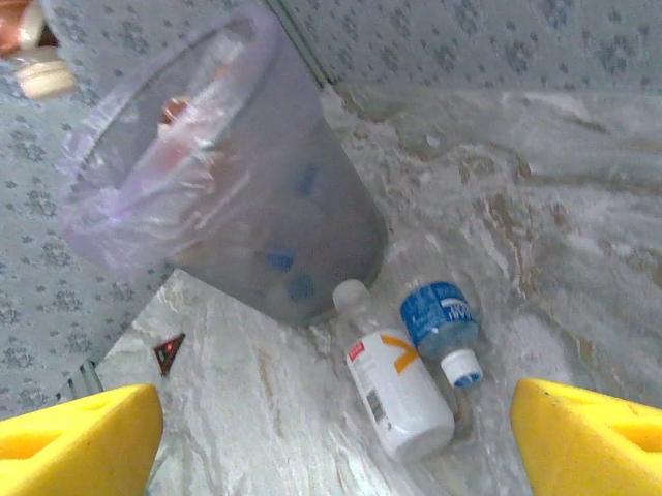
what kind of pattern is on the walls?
the walls have a repeating darker floral pattern on a grey-blue background.
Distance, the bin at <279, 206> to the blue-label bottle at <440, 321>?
181 mm.
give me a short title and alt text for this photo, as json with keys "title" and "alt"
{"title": "bottles beside the bin", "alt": "two plastic bottles lying on a marbled floor next to a bin with a purple liner, with yellow gripper tips at the bottom of the view"}
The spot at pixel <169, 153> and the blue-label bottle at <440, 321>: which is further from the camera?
The blue-label bottle at <440, 321>.
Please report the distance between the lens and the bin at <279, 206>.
382 mm.
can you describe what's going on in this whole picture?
a see-through grey bin with a pale purple plastic liner stands in a corner, with some rubbish inside it. two plastic bottles lie on the marbled floor beside it, and there's a small dark triangular piece on the floor too. yellow gripper tips poke in at the bottom left and right.
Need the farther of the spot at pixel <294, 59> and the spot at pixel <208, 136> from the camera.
The spot at pixel <294, 59>.
